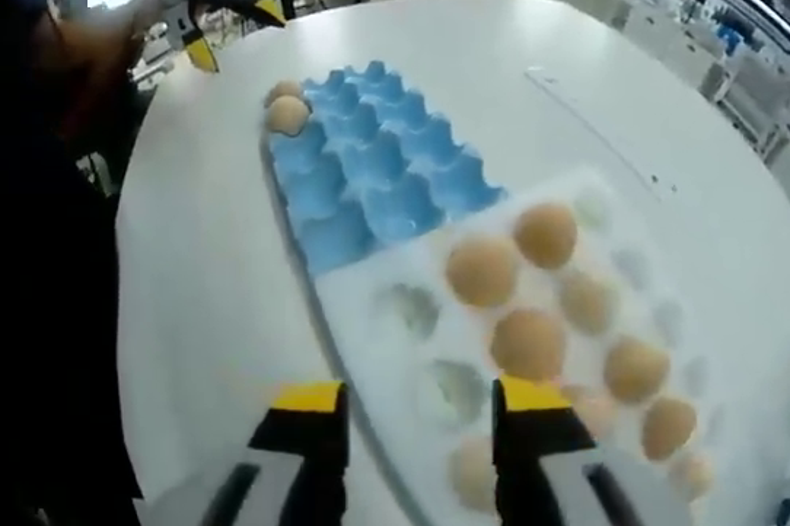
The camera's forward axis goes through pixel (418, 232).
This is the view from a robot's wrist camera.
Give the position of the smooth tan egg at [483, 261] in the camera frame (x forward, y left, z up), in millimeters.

[168, -35, -13]

